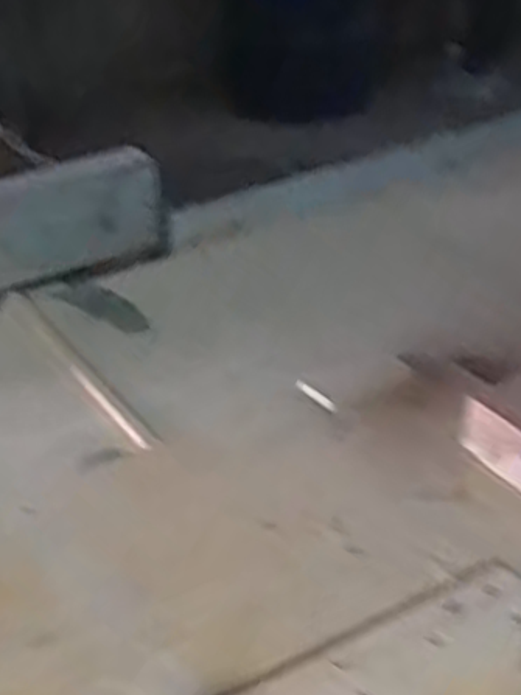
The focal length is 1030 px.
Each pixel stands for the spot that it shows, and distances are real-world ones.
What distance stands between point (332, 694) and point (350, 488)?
24.6 cm

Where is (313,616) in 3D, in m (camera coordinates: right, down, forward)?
(0.037, 0.189, 0.708)

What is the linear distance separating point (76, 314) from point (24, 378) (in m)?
0.123

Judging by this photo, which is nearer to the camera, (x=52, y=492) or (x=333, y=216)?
(x=52, y=492)

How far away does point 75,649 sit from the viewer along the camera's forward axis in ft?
2.188

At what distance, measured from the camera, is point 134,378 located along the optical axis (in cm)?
98.8

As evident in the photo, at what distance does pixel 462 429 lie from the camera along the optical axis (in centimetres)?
86.0

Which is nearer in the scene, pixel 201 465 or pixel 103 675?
pixel 103 675

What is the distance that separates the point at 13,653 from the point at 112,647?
0.223 ft

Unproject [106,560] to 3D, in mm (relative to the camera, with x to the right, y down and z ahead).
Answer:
(-116, 160, 752)

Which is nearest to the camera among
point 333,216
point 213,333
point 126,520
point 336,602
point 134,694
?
point 134,694

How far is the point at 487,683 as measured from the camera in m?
0.624

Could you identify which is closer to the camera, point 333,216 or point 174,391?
point 174,391

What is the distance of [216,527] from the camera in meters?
0.793

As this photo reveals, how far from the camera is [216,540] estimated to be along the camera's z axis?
779 millimetres

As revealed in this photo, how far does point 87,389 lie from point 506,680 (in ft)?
1.642

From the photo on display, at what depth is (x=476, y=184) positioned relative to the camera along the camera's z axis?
138.1 centimetres

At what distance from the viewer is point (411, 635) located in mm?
632

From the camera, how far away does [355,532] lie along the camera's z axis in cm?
77.8

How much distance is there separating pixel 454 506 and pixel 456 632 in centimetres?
16.0

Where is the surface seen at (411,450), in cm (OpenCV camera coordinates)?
(12.6, 8.8, 87.3)

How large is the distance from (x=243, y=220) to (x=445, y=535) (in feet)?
1.918

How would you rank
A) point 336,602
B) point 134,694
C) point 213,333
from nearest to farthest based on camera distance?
point 134,694, point 336,602, point 213,333
